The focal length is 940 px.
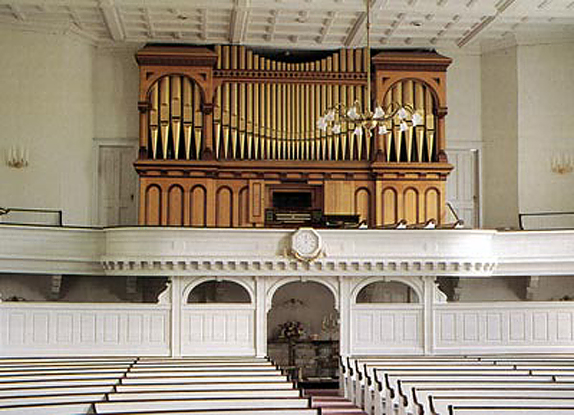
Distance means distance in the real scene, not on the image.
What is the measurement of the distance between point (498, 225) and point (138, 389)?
12.9 metres

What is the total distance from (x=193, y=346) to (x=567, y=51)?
1067 centimetres

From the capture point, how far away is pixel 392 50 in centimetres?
2173

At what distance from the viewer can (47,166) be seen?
65.9ft

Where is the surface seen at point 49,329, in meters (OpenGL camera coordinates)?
(-4.43, -2.27, -17.58)

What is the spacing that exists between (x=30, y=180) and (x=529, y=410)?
1346 cm

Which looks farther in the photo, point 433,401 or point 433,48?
point 433,48

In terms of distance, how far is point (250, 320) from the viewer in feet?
59.0

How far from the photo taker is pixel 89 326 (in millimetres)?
17688

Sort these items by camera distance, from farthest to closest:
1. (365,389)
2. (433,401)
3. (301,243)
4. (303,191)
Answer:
(303,191)
(301,243)
(365,389)
(433,401)

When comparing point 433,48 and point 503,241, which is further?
point 433,48

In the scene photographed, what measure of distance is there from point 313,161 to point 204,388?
1041cm

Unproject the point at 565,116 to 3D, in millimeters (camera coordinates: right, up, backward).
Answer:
(6216, 2042, -21047)

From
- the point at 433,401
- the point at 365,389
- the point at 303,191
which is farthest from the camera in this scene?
the point at 303,191

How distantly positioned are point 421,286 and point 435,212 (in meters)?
2.77

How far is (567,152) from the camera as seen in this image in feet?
68.7

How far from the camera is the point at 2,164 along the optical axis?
19859 millimetres

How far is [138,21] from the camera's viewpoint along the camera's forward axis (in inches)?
786

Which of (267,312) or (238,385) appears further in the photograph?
(267,312)

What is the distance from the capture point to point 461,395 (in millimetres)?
10547

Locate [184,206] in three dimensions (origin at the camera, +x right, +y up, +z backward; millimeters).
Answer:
(-2170, 26, -20031)

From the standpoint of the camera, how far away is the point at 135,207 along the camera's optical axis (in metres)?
21.0

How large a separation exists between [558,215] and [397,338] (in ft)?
16.9
